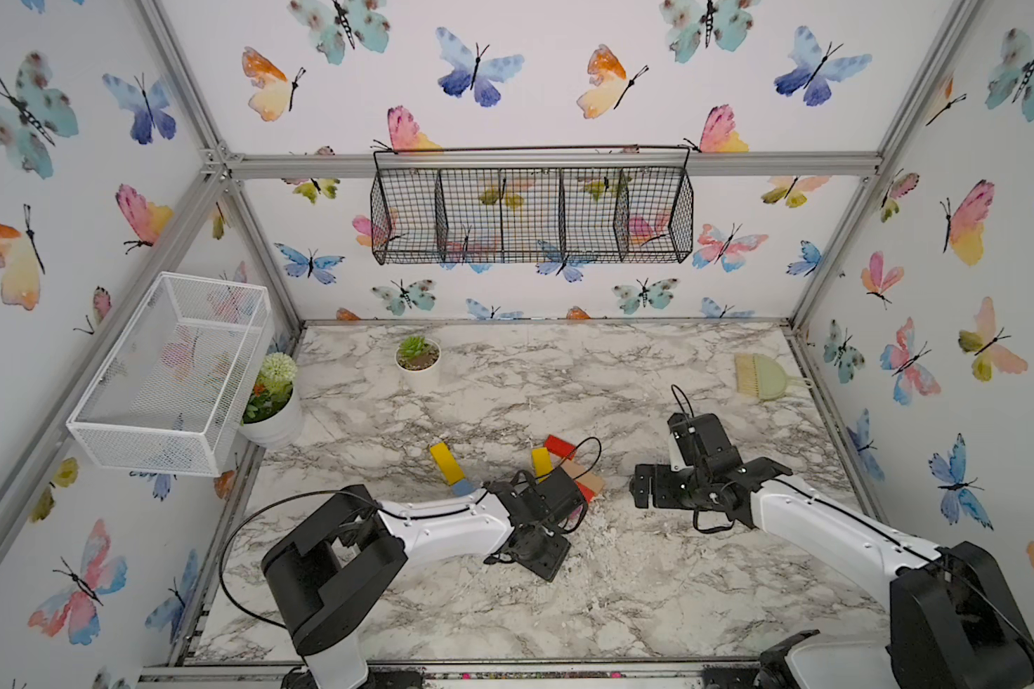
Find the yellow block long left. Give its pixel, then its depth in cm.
(454, 474), 98.3 cm
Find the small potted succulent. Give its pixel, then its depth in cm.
(418, 357), 105.8 cm
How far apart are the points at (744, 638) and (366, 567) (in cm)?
63.9
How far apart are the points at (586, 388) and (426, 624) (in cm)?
54.5
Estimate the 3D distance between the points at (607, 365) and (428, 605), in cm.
60.0
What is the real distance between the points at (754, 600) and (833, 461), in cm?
33.3
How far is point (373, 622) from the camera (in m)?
0.83
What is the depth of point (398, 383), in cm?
112.1
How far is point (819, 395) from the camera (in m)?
1.16
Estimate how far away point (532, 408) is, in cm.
108.5
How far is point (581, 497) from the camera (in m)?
0.72
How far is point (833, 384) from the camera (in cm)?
114.8
